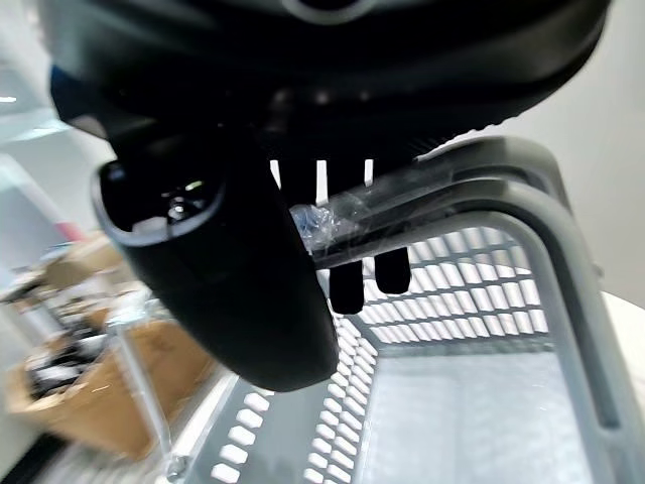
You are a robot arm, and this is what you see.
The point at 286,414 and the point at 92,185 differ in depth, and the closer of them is the point at 92,185.
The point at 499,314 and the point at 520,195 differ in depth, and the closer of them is the point at 520,195.
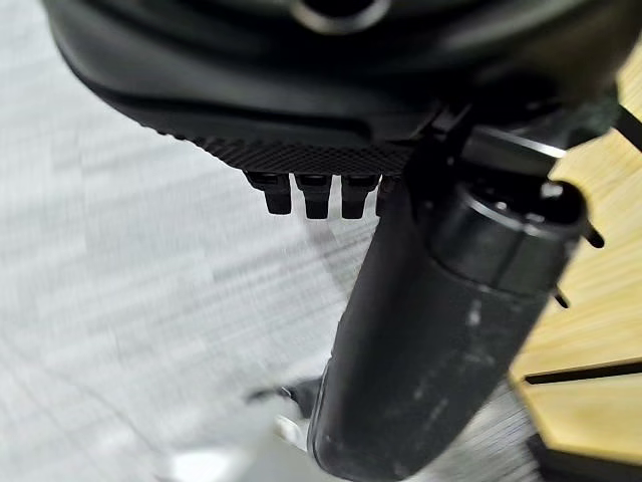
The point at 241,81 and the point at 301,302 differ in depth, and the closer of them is the point at 241,81.
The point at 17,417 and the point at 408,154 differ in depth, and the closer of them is the point at 408,154.
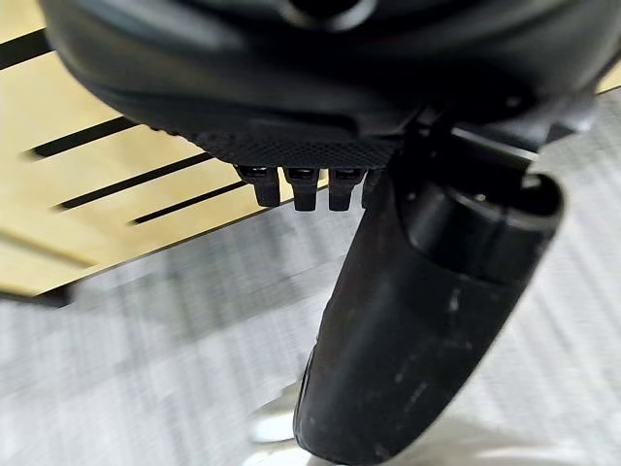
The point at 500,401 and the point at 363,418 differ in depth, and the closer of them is the point at 363,418.
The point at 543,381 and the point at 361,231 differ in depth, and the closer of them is the point at 361,231.
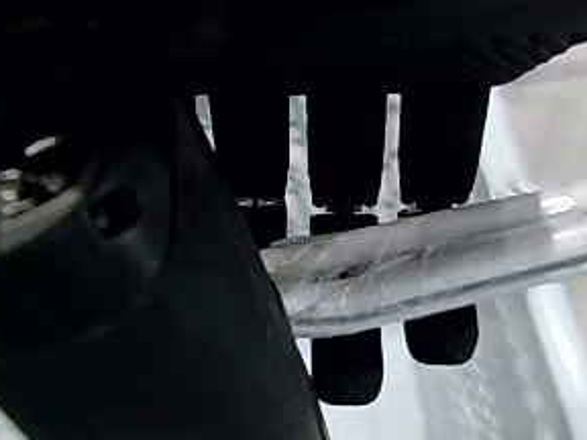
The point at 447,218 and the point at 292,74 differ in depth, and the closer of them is the point at 292,74.
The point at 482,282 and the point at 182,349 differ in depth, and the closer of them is the point at 182,349.
